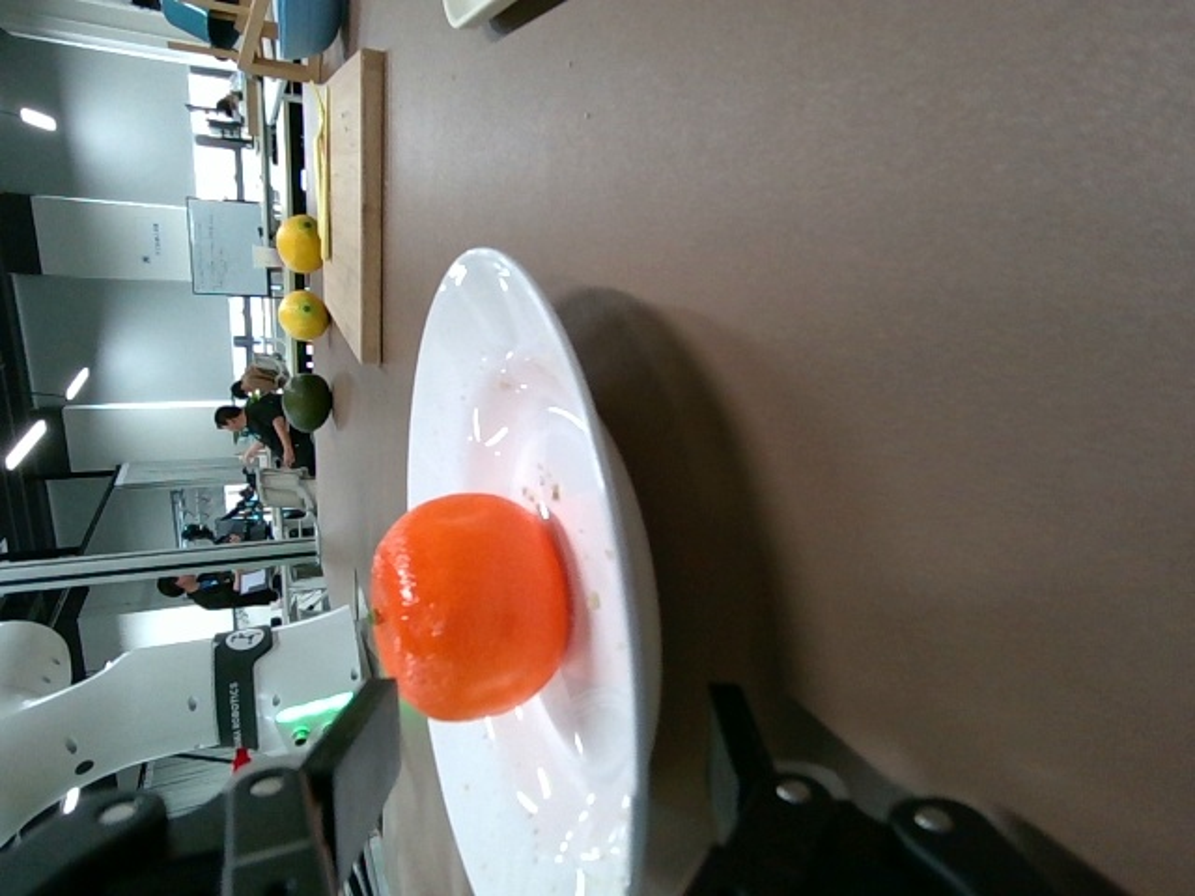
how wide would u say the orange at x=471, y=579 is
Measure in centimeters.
6.1
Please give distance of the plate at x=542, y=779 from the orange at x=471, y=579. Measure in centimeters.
8.0
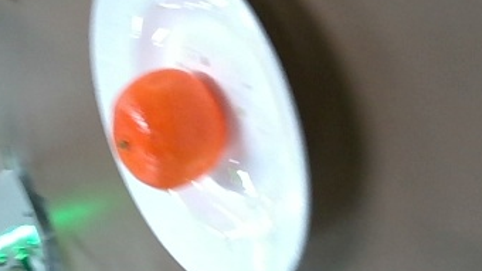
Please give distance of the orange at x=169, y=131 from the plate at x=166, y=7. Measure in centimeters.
7.9
